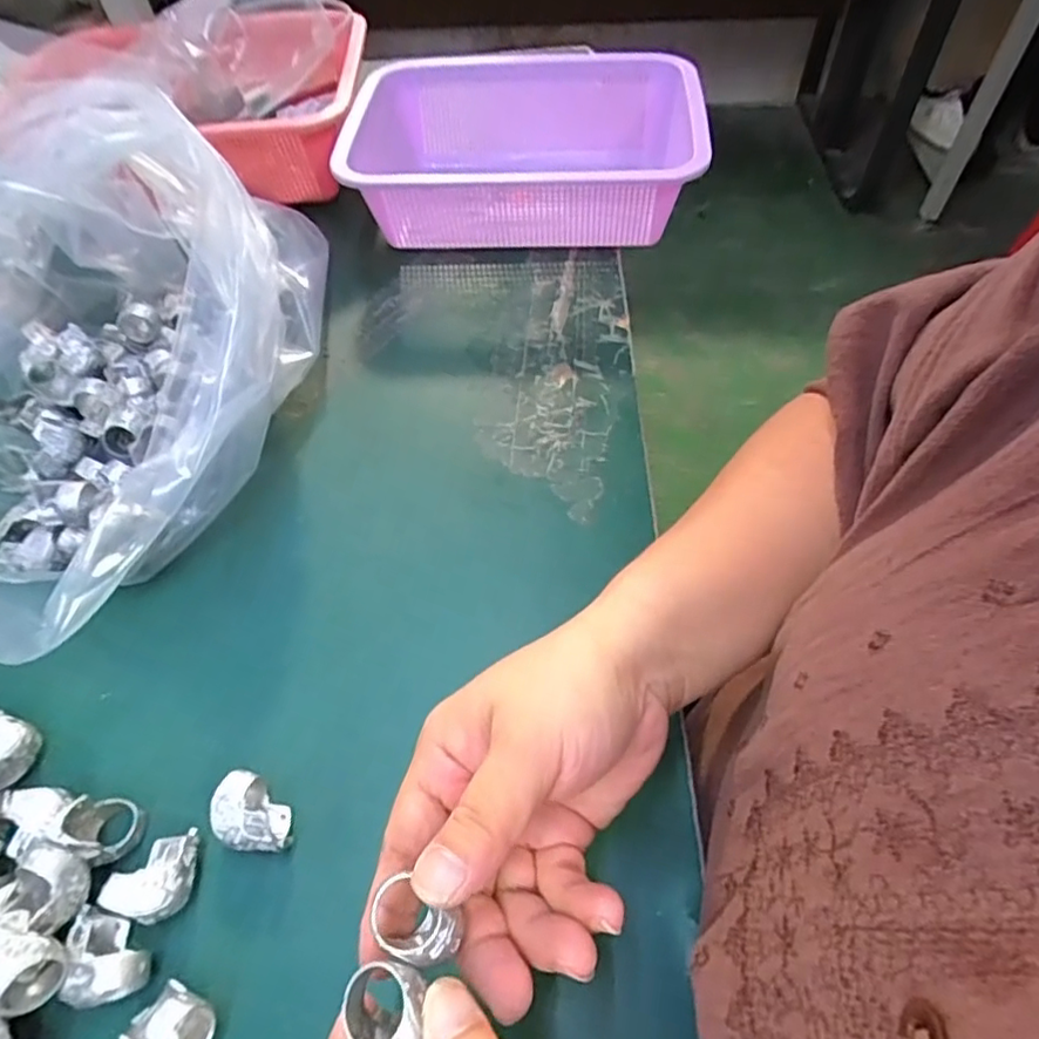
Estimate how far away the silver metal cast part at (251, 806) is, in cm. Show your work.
Edge pixels: (249, 771), (249, 852)
True span ≈ 3.5 cm
Span in the image = 852 − 771 = 81 px
Focal length ≈ 660 px
Distance = focal length × true span / span in the image = 660 × 3.5 / 81 = 28.5 cm
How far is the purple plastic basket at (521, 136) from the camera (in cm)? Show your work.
Edge pixels: (330, 155), (711, 153)
True span ≈ 29.8 cm
Span in the image = √((711 − 330)² + (155 − 153)²) = 381 px
Distance = focal length × true span / span in the image = 660 × 29.8 / 381 = 51.6 cm
